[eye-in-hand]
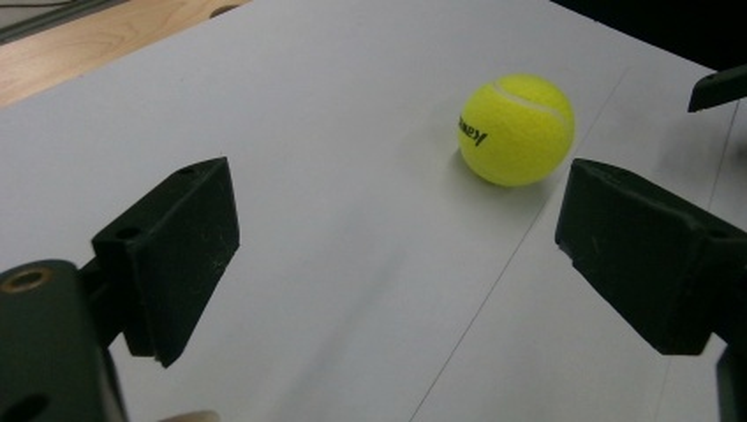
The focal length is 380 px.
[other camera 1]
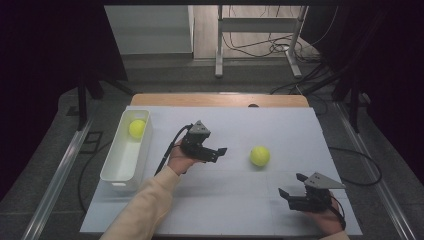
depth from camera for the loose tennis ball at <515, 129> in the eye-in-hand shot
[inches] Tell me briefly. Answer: Close to 8.0 in.
